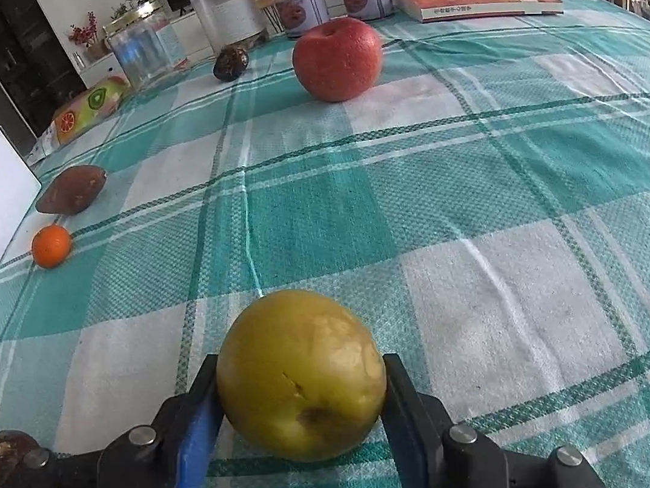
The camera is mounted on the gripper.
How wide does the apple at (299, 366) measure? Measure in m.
Around 0.045 m.

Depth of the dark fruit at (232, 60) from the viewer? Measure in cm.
Around 35.3 cm.

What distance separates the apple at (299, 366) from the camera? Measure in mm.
Around 85 mm.

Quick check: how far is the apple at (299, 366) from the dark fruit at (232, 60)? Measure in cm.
Around 37.1 cm.

